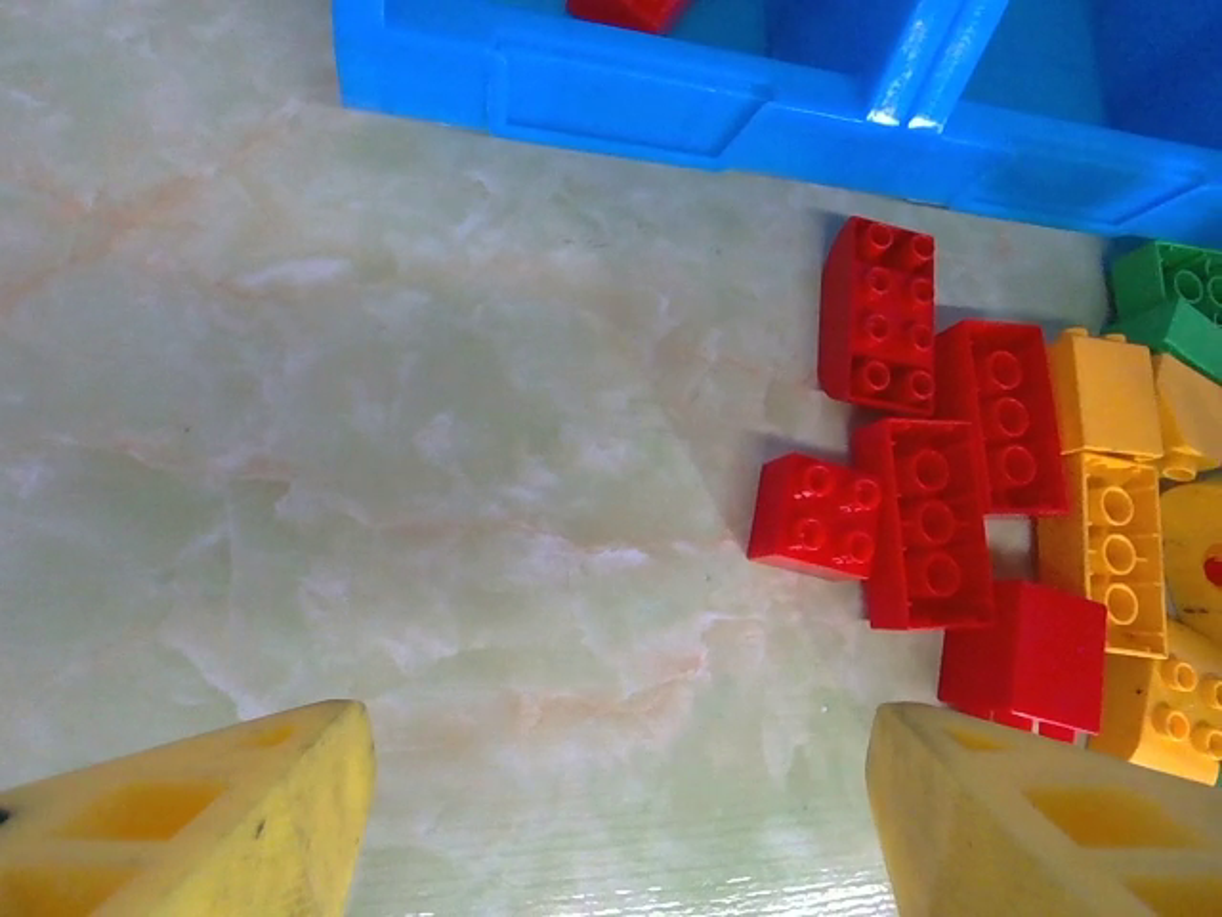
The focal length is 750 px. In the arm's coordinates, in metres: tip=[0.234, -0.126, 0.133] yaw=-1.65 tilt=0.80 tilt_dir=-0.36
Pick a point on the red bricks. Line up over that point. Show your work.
Red bricks: pixel (927, 469)
Where the gripper would land: (501, 666)
Gap right in the picture ≈ 0.128 m
Gap up in the picture ≈ 0.061 m
Picture right, in the arm's axes = (cos(yaw), sin(yaw)) = (cos(-1.65), sin(-1.65)) = (-0.079, -0.997)
Picture up, in the arm's axes = (-sin(yaw), cos(yaw)) = (0.997, -0.079)
Move = gap right * picture right + gap up * picture up = 0.128 * (-0.079, -0.997) + 0.061 * (0.997, -0.079) = (0.051, -0.132) m
Goal = tip + move = (0.234, -0.126) + (0.051, -0.132) = (0.285, -0.258) m
Distance to move = sqrt(0.051^2 + (-0.132)^2) = 0.142 m
Lined up before moving (within 0.02 m)? 0.142 >= 0.02, so no
